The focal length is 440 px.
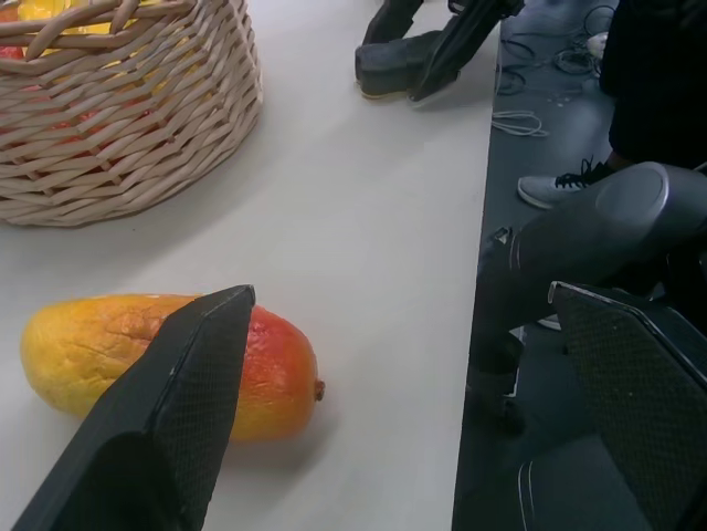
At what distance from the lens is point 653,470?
0.069 meters

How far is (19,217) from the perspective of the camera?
9.31 inches

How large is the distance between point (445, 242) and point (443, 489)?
0.406 ft

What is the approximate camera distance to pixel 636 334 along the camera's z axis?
7.4 cm

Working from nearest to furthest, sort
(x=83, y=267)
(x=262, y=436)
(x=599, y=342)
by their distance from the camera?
(x=599, y=342) → (x=262, y=436) → (x=83, y=267)

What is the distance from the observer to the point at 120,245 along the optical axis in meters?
0.247

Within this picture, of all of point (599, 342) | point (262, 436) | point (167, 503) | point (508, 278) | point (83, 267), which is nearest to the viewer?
point (167, 503)

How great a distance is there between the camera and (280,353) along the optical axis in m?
0.150

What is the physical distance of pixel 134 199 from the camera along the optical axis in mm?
228

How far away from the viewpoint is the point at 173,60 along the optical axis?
0.647 ft

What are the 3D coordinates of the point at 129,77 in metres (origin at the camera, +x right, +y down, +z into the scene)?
(-0.098, -0.083, 0.189)

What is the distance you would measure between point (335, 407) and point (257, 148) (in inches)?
7.07

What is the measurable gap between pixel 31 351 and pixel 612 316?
184mm

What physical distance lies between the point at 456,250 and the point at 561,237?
20.6 cm

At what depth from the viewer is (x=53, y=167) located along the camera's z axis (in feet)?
0.668

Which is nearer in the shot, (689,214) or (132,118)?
(132,118)

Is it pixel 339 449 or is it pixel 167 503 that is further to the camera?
pixel 339 449

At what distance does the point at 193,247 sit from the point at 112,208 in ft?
0.150

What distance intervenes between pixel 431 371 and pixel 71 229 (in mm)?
220

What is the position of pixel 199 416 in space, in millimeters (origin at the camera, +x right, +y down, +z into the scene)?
(-25, 24, 70)

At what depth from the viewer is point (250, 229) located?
24.9 cm

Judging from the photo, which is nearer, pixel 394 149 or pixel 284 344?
pixel 284 344

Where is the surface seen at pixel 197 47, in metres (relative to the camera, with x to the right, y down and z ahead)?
(-0.073, -0.103, 0.203)
